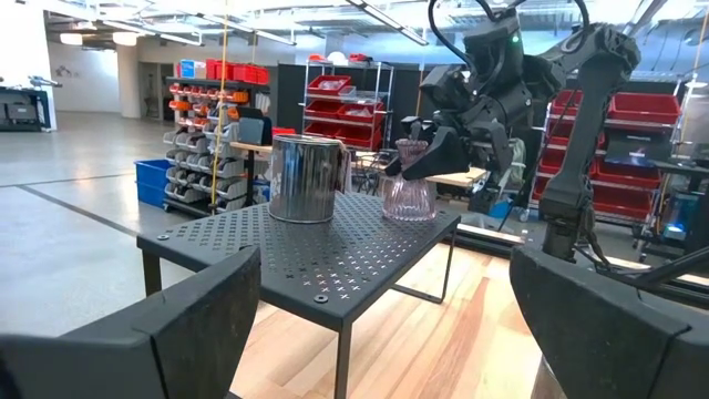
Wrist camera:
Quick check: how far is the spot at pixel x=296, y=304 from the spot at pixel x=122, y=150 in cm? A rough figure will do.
608 centimetres

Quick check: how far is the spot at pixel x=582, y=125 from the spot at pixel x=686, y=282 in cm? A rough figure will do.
34 centimetres

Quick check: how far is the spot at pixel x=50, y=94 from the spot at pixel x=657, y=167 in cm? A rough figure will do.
794 centimetres

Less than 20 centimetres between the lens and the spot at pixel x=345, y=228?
no

